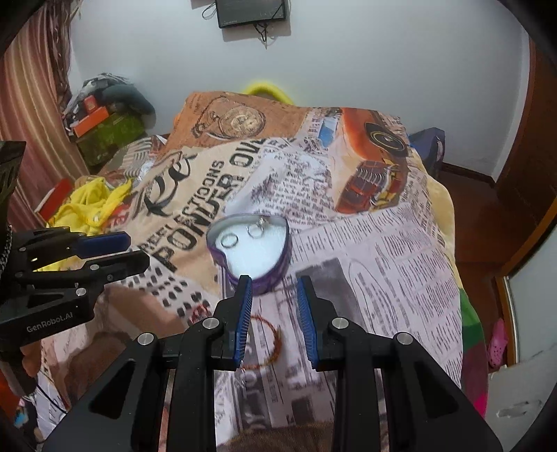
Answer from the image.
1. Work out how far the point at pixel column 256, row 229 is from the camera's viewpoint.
around 10.5in
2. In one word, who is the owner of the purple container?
Unknown
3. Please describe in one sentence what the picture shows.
The picture shows a black gripper above a bed with a patterned cover, on which an open purple container and some small items are lying.
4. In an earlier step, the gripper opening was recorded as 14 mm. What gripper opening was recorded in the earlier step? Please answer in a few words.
14 mm
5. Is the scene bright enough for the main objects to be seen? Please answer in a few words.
Yes, it is adequately lit.
